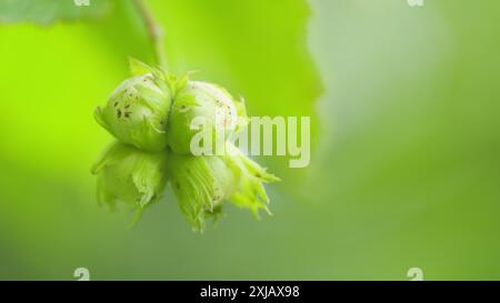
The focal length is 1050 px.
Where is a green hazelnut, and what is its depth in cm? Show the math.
Location: (217, 184)
Endpoints: (171, 184), (278, 179)
Size in pixels = sqrt((278 - 171)^2 + (184 - 179)^2) = 107 px
Physical size ≈ 2.6 cm
Depth = focal length * physical size / size in pixels = 1050 * 2.6 / 107 = 25.5 cm
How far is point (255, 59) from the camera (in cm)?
31.3
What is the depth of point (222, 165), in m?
0.26
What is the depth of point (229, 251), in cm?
34.8
